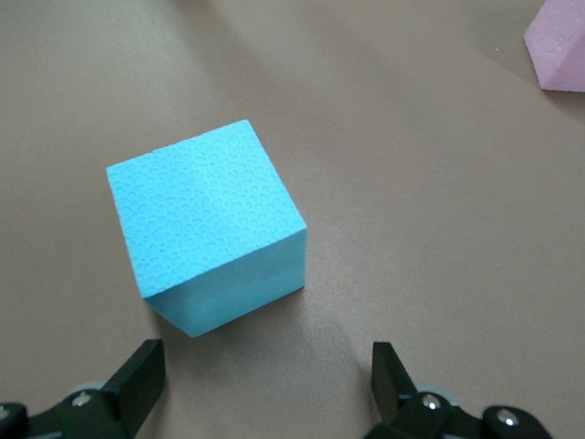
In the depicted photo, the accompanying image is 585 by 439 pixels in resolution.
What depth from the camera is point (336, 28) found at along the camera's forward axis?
0.923 ft

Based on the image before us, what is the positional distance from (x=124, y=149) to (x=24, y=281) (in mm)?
92

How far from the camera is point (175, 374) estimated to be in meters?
0.160

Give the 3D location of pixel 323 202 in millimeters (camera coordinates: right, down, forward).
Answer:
(16, -11, 204)

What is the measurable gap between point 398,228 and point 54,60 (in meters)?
0.274

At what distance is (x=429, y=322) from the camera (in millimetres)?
172

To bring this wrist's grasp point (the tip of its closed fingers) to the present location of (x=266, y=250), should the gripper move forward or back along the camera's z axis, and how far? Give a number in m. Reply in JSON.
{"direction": "back", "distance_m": 0.037}

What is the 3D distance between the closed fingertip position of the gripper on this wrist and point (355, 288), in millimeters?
51

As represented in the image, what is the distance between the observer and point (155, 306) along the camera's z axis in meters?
0.122

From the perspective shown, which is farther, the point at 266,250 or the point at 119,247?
the point at 119,247

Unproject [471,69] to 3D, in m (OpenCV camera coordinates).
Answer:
(0.131, -0.112, 0.260)

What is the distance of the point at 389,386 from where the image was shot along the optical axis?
121mm

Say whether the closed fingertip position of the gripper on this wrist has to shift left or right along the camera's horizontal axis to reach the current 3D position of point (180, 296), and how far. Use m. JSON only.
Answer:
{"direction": "left", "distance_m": 0.030}

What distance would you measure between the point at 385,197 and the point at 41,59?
0.269 meters

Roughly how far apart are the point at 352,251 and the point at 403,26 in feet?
0.674

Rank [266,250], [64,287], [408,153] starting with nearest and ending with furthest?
[266,250] < [64,287] < [408,153]

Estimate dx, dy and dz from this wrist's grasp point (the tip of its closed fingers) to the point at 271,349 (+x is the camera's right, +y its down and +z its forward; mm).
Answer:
(0, 1, 2)

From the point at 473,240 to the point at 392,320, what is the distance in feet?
0.218

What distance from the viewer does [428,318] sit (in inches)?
6.81

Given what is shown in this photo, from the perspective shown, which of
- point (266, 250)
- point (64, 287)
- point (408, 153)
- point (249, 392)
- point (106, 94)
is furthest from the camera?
point (106, 94)

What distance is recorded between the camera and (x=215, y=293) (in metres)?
0.136

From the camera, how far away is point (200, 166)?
0.139 meters

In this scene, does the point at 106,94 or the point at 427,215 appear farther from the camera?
the point at 106,94

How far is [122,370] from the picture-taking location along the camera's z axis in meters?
0.122

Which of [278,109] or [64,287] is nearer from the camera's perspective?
[64,287]

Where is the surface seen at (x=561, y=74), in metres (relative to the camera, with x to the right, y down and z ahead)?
(0.181, -0.099, 0.237)

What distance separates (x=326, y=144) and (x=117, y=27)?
201 mm
